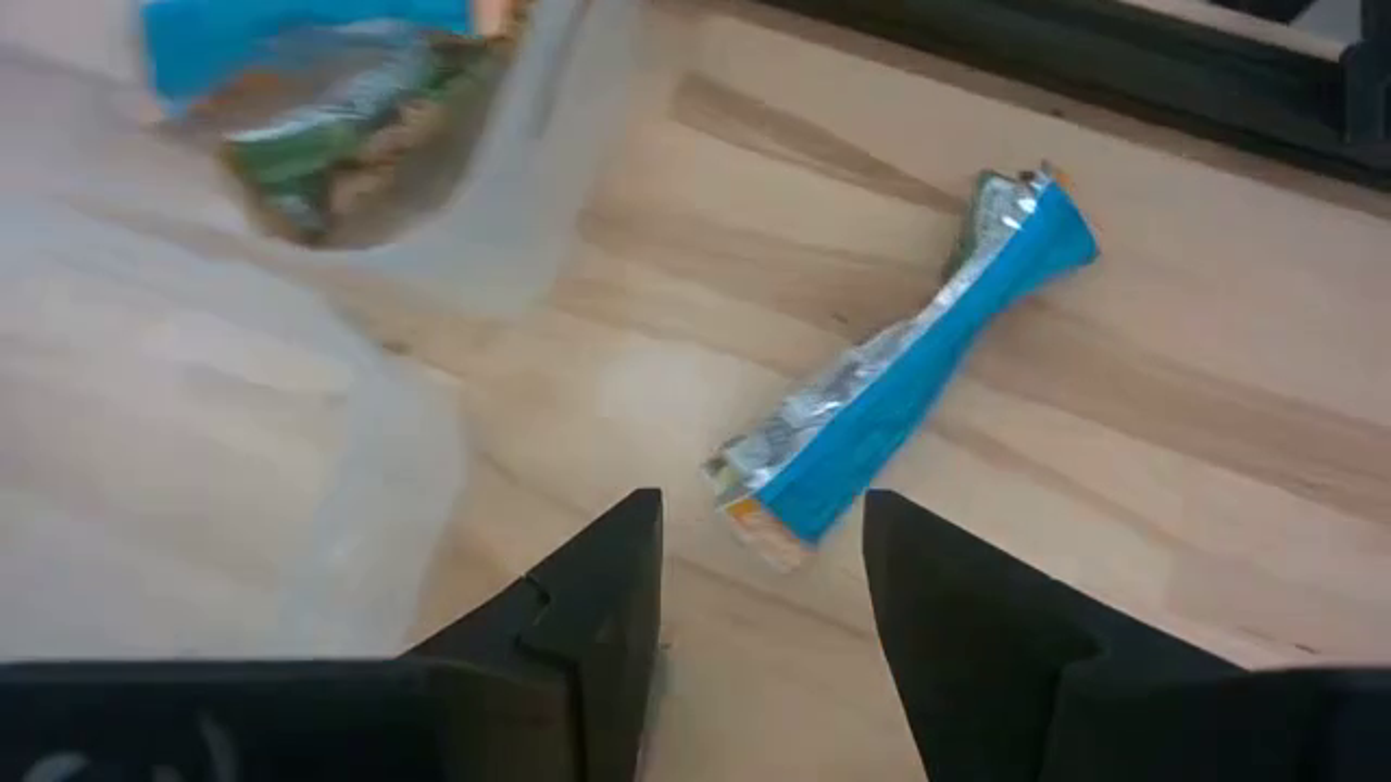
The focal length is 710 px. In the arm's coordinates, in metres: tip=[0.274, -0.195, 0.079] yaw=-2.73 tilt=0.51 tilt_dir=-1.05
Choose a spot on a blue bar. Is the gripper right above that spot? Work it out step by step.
Blue bar: pixel (903, 381)
Going straight down, the gripper lands at: (751, 508)
Error right in the picture ≈ 0.040 m
Error up in the picture ≈ 0.035 m
Picture right, in the arm's axes = (cos(yaw), sin(yaw)) = (cos(-2.73), sin(-2.73)) = (-0.916, -0.400)
Picture up, in the arm's axes = (-sin(yaw), cos(yaw)) = (0.400, -0.916)
Move = error right × picture right + error up × picture up = 0.040 × (-0.916, -0.400) + 0.035 × (0.400, -0.916) = (-0.023, -0.048) m
Target = tip + move = (0.274, -0.195) + (-0.023, -0.048) = (0.251, -0.243) m
Distance to move = √((-0.023)² + (-0.048)²) = 0.053 m
Lined up (within 0.02 m)? 0.053 ≥ 0.02, so no
